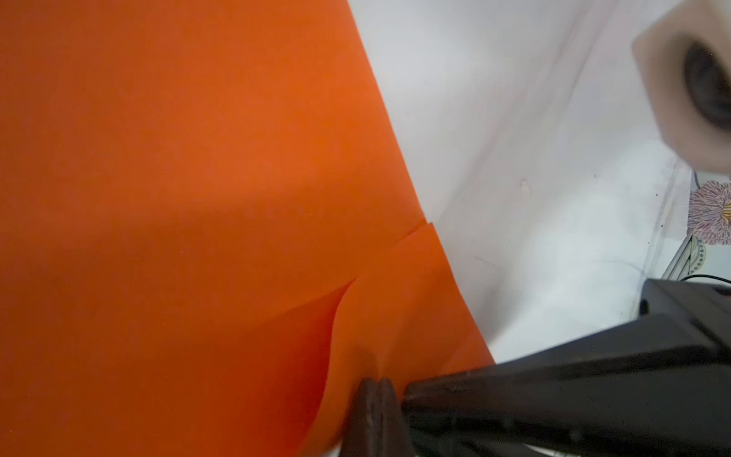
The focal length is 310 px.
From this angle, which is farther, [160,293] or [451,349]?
[451,349]

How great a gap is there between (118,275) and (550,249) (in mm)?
185

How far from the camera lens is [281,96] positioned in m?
0.071

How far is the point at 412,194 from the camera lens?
0.100 m

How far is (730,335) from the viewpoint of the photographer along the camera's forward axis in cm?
7.2

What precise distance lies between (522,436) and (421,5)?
0.379 ft

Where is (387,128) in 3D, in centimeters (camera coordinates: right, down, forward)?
(0.7, -2.8, 9.1)

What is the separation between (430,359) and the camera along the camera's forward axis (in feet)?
0.359

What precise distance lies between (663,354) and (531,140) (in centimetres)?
9.7

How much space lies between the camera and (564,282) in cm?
18.3

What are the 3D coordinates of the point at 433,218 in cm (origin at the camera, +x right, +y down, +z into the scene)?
(2.4, -0.4, 10.8)

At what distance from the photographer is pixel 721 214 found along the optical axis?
0.440 metres

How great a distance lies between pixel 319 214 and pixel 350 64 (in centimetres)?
3.8

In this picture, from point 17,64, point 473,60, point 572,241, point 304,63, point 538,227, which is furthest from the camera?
point 572,241

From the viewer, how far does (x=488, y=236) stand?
0.130 metres

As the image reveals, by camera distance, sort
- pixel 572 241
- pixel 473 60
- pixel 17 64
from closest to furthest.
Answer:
pixel 17 64 < pixel 473 60 < pixel 572 241

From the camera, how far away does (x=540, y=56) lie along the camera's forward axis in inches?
5.47

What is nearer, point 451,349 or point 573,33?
point 451,349

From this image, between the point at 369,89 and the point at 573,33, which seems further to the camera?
the point at 573,33

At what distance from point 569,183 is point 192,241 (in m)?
0.189

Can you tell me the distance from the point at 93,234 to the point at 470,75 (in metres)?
0.114

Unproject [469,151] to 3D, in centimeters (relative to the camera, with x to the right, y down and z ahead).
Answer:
(3.9, -2.7, 11.5)

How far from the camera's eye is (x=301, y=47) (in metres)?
0.073
